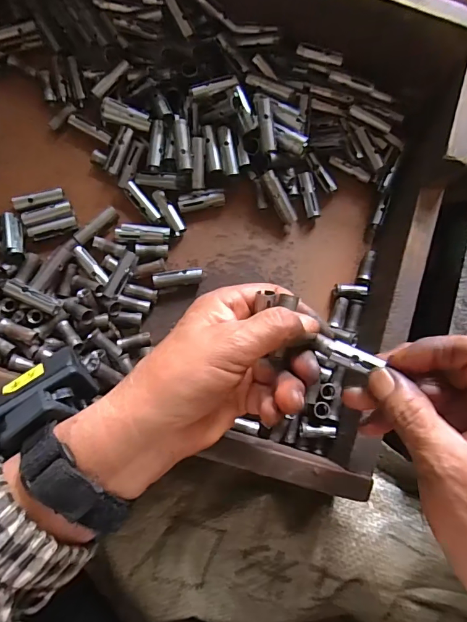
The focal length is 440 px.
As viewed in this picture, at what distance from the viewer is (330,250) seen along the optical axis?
1.172 ft

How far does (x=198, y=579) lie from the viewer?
1.023 feet

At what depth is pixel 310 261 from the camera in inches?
13.99

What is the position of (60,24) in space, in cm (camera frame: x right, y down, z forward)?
(-13.7, -22.8, 34.8)

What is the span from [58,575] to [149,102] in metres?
0.322

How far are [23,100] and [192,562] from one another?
14.76 inches

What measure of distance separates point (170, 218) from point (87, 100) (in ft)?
0.382

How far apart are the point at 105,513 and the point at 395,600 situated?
22.8 centimetres

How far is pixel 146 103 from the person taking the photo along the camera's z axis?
342 mm

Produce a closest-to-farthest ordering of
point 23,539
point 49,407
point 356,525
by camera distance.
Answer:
point 23,539 → point 49,407 → point 356,525

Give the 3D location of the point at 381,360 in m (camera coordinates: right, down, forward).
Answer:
(0.080, 0.027, 0.238)

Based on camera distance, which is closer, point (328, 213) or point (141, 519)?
point (141, 519)

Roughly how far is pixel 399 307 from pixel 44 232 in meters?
0.261

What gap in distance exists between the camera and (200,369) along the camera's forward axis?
0.707 feet

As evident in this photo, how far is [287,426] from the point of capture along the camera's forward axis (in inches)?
12.70

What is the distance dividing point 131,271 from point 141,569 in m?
0.212

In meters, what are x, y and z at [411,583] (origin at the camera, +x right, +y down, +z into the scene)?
(0.125, 0.192, 0.308)

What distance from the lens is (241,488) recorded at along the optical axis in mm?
334

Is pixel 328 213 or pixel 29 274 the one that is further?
pixel 328 213

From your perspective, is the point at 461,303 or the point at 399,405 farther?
the point at 461,303

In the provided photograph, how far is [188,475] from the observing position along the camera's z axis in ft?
1.096

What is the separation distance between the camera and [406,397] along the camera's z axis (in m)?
0.218

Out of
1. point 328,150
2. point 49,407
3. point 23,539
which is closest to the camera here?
point 23,539
